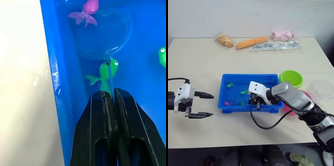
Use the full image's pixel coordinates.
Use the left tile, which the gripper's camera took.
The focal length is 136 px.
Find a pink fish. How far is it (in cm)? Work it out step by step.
Position in the image: (85, 10)
Opposite edges: (70, 13), (94, 13)
Apparent size = 94 − 70 = 24 px
Physical size ≈ 2.8 cm
Distance = focal length × physical size ÷ apparent size = 136 × 2.8 ÷ 24 = 15.9 cm
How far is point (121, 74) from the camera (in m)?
0.149
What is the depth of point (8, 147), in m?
0.155
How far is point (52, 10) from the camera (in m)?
0.105
